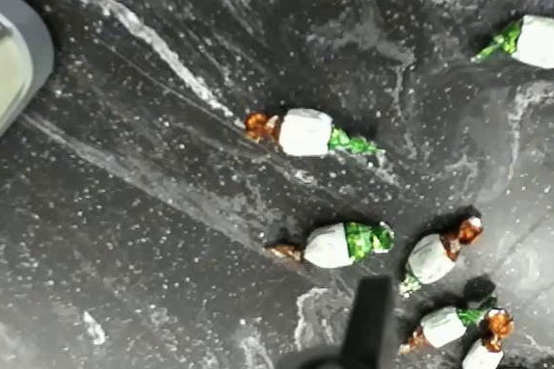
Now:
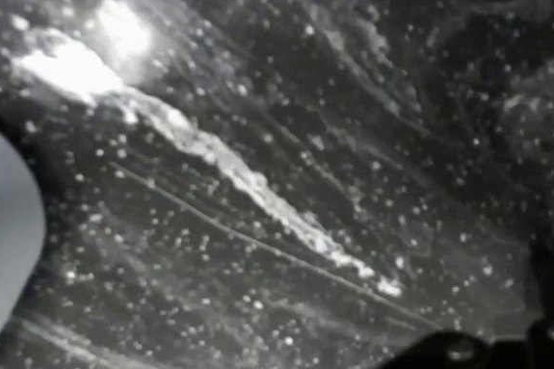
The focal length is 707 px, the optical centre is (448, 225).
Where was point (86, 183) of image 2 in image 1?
[75, 43]
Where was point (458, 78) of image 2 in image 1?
[284, 21]
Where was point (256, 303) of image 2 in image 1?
[165, 123]
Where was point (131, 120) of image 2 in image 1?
[106, 14]
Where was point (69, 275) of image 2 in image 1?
[57, 92]
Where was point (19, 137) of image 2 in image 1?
[41, 13]
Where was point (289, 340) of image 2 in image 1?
[182, 146]
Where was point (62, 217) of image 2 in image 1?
[58, 59]
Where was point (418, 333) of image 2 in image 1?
[254, 151]
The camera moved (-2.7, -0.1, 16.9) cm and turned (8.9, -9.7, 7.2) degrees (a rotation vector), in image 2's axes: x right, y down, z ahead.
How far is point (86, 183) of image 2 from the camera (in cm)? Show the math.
Match in image 1: (75, 43)
Lens distortion: small
Corrected for the turn = (75, 43) rotated by (-8.9, 9.7, -7.2) degrees = (212, 201)
Shift in x = 212 - 86 = 126 px
Pixels from centre = 212 - 448 = -236 px
Depth = (focal length * move right - pixels from centre * move ahead) / shift = (707 * (-2.7) - (-236) * 16.9) / 126 = (-1908.9 - (-3988.4)) / 126 = 2079.5 / 126 = 16.5 cm
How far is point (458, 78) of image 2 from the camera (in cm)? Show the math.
Match in image 1: (284, 21)
Lens distortion: small
Corrected for the turn = (284, 21) rotated by (-8.9, 9.7, -7.2) degrees = (393, 153)
Shift in y = 153 - 78 = 75 px
Pixels from centre = 153 - 225 = -72 px
Depth = (focal length * move down - pixels from centre * move ahead) / shift = (707 * (-0.1) - (-72) * 16.9) / 75 = (-70.7 - (-1216.8)) / 75 = 1146.1 / 75 = 15.3 cm
